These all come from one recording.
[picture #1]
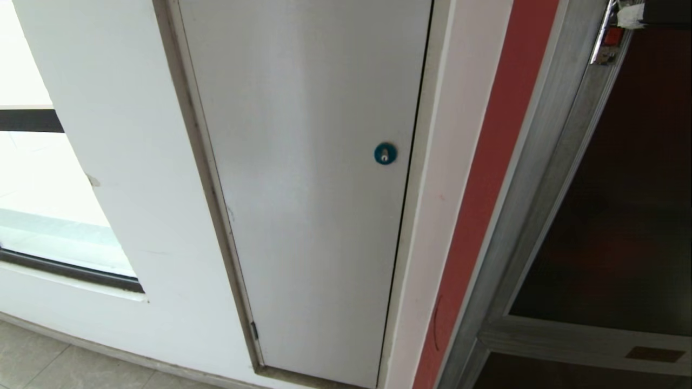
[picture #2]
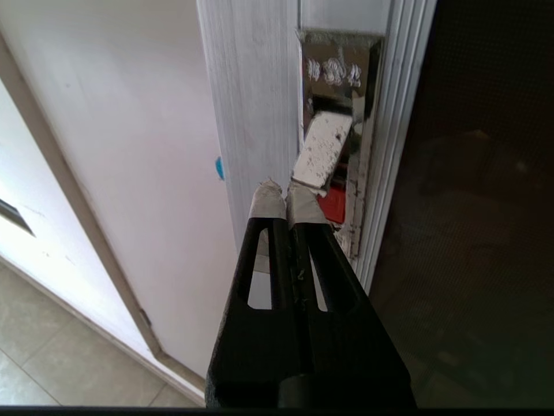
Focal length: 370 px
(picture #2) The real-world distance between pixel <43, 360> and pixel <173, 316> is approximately 974 millimeters.
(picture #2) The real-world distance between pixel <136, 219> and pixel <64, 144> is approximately 209 millimeters.
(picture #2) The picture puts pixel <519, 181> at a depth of 333 millimeters.
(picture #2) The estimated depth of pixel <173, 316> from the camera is 1045 millimeters.
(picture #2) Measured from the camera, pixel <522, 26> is 266 millimeters away.
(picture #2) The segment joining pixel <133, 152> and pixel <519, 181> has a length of 531 millimeters.
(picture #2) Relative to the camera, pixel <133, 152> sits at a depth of 610 millimeters.
